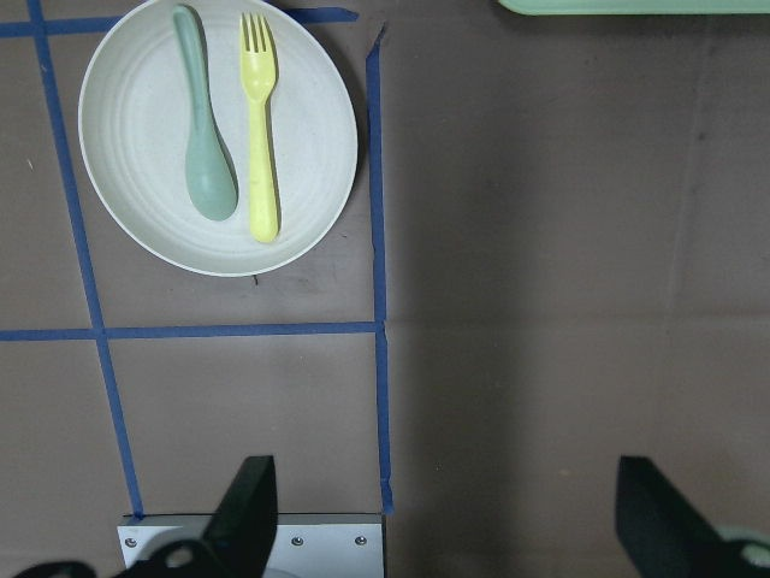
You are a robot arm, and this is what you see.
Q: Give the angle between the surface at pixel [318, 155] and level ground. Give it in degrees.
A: 16
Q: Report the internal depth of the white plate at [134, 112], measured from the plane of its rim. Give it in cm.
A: 2.2
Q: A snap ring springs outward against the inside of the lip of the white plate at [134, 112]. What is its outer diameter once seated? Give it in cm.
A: 19.9
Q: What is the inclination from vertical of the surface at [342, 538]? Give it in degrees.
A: 90
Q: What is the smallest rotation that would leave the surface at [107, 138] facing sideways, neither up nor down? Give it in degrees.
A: 67
